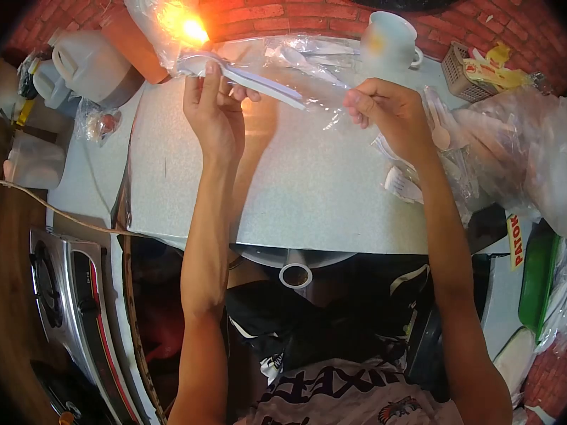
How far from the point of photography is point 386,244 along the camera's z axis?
0.32 m

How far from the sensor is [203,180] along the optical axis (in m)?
0.27

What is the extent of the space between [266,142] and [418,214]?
0.934 ft

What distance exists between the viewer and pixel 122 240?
0.35 metres

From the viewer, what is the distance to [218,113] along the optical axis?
0.21 metres

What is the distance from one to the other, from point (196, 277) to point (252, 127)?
0.26 meters

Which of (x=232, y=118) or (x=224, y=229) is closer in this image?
(x=232, y=118)

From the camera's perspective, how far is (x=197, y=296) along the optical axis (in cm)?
29.8

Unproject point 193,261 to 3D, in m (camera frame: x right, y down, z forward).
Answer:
(-0.133, 0.072, 0.295)

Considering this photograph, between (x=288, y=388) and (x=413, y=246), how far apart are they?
0.30 m

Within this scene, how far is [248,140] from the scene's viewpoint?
348 mm

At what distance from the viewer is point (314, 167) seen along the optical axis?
0.34 m

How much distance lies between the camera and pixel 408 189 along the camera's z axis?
308 millimetres

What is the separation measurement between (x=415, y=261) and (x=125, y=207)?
72.3 cm

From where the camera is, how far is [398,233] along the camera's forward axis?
319 millimetres

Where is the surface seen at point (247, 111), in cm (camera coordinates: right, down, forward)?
(-6.4, -18.0, 35.2)

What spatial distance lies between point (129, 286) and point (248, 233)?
303mm

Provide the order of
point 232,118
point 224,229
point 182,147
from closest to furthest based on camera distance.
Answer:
point 232,118 < point 224,229 < point 182,147

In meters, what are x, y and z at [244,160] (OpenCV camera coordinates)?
(-0.064, -0.086, 0.347)

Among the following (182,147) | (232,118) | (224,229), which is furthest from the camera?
(182,147)

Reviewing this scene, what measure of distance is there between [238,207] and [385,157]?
10.06 inches

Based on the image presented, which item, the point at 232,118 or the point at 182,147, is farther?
the point at 182,147
